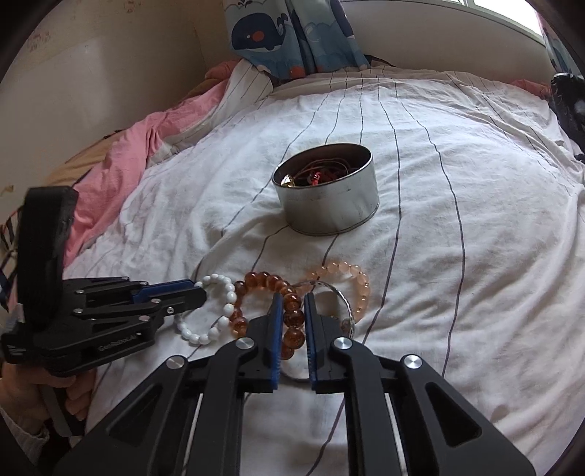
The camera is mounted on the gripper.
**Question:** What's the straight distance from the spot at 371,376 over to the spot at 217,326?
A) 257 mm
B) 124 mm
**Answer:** B) 124 mm

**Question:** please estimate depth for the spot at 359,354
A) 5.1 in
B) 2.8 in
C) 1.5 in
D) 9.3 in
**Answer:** B) 2.8 in

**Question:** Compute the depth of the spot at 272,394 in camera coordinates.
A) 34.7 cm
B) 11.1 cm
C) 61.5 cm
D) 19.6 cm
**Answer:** B) 11.1 cm

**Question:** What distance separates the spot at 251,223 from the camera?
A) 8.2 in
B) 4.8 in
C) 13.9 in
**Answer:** A) 8.2 in

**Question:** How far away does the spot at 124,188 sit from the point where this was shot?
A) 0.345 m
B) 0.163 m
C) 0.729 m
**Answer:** A) 0.345 m

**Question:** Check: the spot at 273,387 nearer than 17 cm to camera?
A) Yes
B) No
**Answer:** A) Yes

